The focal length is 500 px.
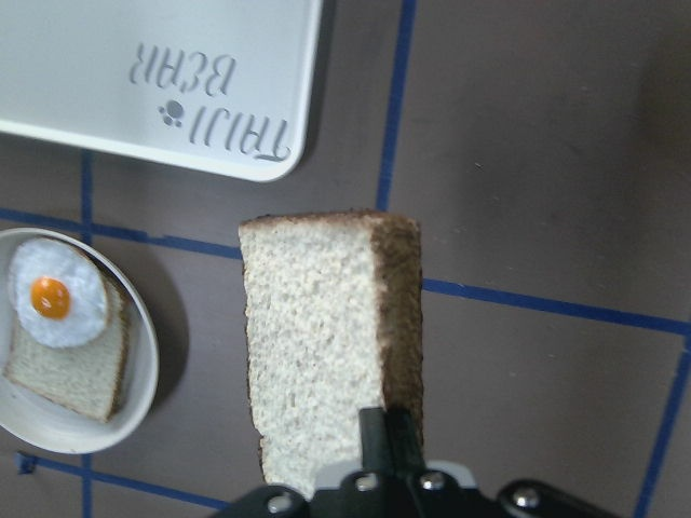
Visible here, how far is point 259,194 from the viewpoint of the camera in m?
0.384

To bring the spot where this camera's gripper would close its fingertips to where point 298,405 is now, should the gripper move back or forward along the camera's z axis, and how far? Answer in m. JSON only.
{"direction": "forward", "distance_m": 0.023}

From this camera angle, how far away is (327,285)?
0.554 feet

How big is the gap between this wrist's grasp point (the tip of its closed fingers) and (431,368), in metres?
0.237

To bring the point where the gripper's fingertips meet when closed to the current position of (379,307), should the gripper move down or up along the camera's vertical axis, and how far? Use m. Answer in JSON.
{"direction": "up", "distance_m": 0.044}

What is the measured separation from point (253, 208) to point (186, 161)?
63 millimetres

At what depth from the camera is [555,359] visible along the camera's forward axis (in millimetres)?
371

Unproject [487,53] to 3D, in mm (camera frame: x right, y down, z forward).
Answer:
(91, -136, 335)

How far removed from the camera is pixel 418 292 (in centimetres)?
16.2

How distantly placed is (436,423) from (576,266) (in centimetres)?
16.3

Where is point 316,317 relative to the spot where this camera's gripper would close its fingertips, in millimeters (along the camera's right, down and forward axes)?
(-23, -38, 14)

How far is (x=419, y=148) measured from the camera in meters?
0.355

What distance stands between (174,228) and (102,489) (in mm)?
274

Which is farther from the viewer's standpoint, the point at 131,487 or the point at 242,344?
the point at 131,487

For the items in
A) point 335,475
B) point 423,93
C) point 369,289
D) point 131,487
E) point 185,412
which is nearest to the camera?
point 335,475

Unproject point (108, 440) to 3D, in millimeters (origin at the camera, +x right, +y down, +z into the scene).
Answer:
(-218, 166, 445)

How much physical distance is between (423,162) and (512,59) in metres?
0.088

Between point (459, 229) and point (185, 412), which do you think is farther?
point (185, 412)

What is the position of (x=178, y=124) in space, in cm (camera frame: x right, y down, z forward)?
(-13.3, -10.0, 38.2)

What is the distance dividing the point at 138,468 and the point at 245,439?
11.6 centimetres

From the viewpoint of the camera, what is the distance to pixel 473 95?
34.2cm

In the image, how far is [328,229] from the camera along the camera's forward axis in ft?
0.546

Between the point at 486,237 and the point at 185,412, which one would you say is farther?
the point at 185,412

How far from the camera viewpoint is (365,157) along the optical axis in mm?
363

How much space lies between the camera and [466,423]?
394mm

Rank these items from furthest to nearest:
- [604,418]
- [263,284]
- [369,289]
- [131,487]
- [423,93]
[131,487] → [604,418] → [423,93] → [263,284] → [369,289]

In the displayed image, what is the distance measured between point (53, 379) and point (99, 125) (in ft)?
0.741
